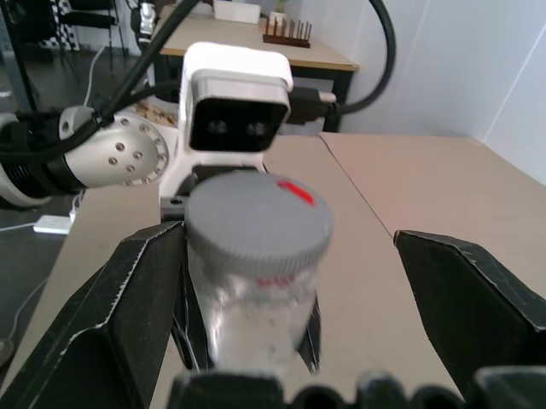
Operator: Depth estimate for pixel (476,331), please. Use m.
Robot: 0.07 meters from the camera.
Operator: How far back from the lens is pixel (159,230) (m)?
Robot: The depth is 0.08 meters.
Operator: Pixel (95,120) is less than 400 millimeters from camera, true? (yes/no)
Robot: yes
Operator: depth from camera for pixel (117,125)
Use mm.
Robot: It's roughly 213 millimeters from the lens.
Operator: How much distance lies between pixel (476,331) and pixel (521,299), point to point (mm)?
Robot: My estimate is 12 millimeters.
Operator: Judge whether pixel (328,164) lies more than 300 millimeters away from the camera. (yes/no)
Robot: yes
